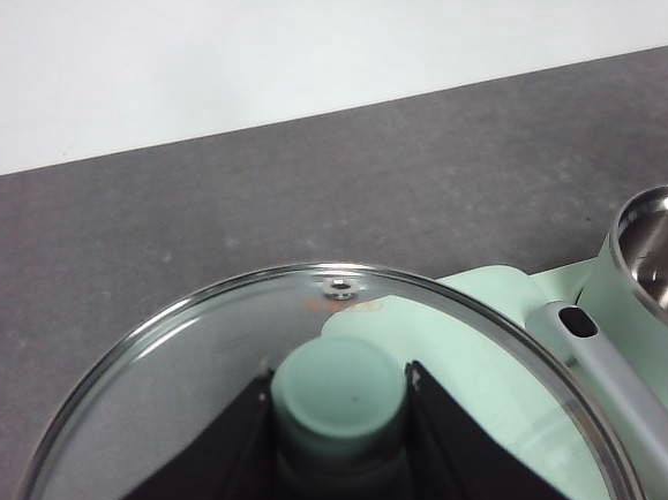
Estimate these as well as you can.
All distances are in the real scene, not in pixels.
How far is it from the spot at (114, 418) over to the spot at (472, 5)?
26.2 inches.
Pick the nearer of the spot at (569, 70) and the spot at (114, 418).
The spot at (114, 418).
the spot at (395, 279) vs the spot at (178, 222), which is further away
The spot at (178, 222).
